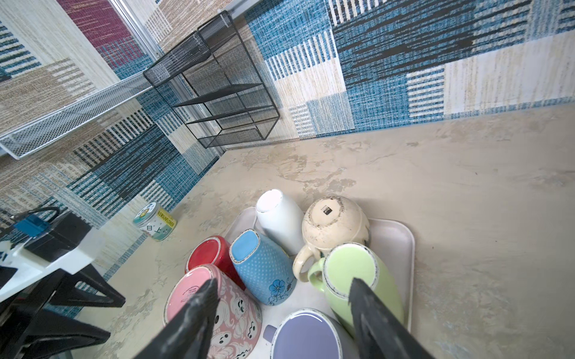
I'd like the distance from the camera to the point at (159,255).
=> From the lens, the point at (159,255) is about 578 millimeters away.
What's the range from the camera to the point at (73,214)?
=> The range from the camera to the point at (73,214) is 212 millimeters.
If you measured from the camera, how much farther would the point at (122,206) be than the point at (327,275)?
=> How much farther the point at (122,206) is than the point at (327,275) from the camera: 477 millimeters.
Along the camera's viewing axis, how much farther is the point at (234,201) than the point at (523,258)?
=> Behind the point at (523,258), at a greater camera distance, sits the point at (234,201), by 369 millimeters.
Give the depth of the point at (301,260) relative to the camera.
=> The estimated depth of the point at (301,260) from the camera is 293 millimeters.
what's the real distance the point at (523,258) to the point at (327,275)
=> The point at (523,258) and the point at (327,275) are 239 millimeters apart.
